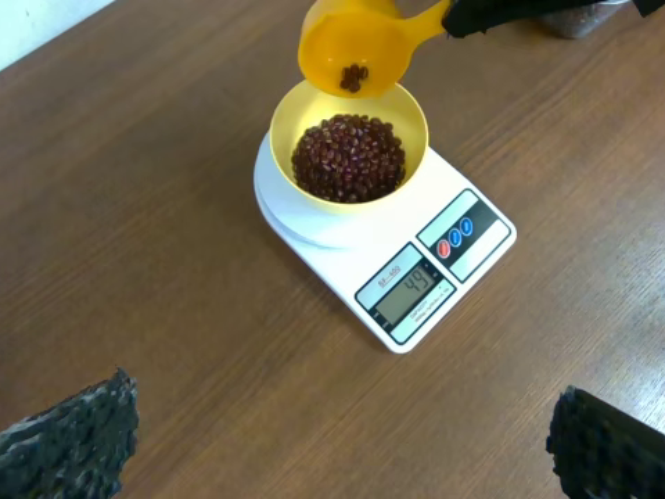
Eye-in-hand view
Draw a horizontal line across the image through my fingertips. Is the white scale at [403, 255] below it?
No.
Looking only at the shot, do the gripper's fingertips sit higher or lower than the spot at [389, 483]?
The gripper's fingertips are higher in the shot.
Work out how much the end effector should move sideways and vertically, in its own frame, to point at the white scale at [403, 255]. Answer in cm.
The gripper should go 4.3 centimetres to the right and 9.7 centimetres down.
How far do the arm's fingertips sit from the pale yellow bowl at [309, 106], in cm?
Around 31.9 centimetres, I'd say.
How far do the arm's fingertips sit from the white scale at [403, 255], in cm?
Around 28.4 centimetres, I'd say.
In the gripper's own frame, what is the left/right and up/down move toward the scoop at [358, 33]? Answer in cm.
The sideways and vertical offset from the gripper's axis to the scoop at [358, 33] is 0.4 centimetres to the right and 7.0 centimetres up.
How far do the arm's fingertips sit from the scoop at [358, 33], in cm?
Around 21.6 centimetres, I'd say.
